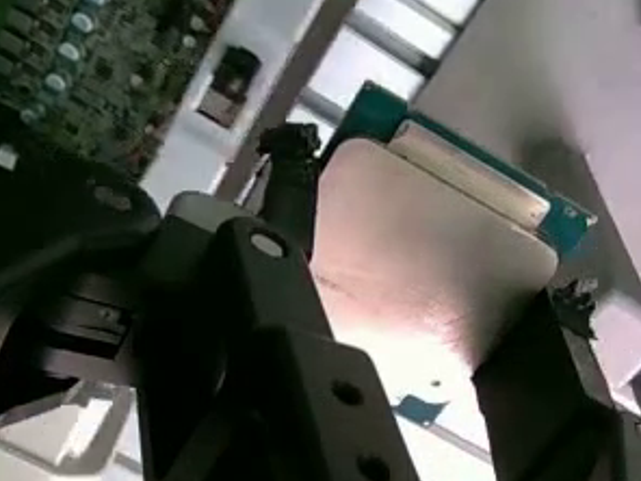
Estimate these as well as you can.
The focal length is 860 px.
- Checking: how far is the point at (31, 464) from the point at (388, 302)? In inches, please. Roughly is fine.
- 7 inches
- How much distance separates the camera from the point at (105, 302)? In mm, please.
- 103 millimeters
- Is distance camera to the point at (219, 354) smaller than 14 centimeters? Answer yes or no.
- Yes
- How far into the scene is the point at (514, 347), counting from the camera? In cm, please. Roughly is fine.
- 15 centimeters
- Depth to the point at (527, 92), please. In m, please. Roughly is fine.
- 0.37 meters
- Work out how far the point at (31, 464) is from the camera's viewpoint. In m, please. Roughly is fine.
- 0.27 meters
